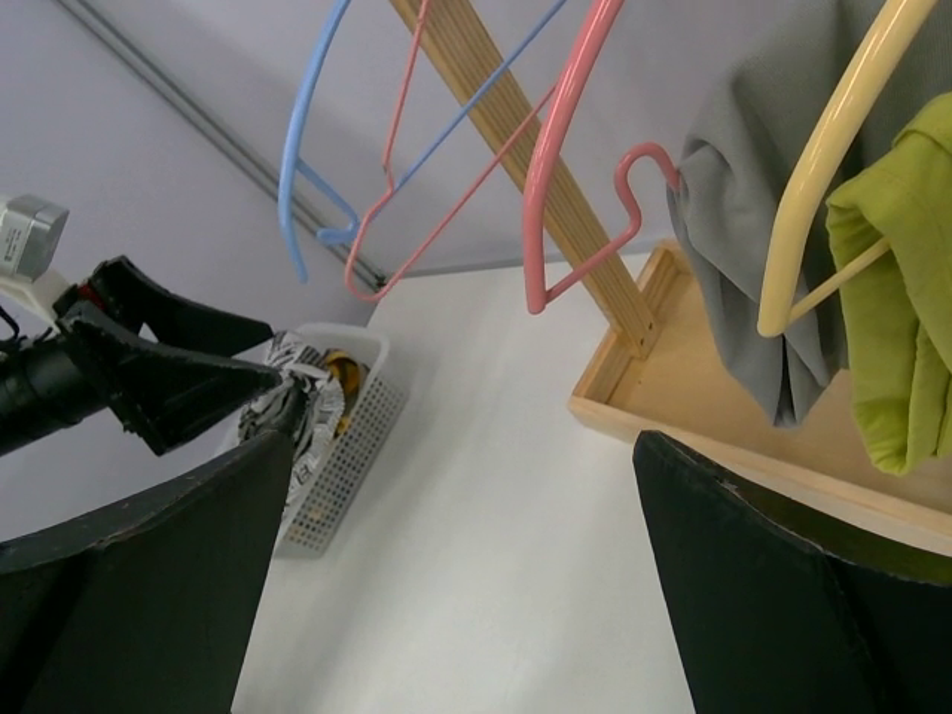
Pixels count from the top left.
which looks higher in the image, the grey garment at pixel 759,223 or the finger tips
the grey garment at pixel 759,223
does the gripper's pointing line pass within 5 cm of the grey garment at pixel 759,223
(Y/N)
N
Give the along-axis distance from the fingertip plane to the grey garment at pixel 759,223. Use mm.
112
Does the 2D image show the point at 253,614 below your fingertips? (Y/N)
Y
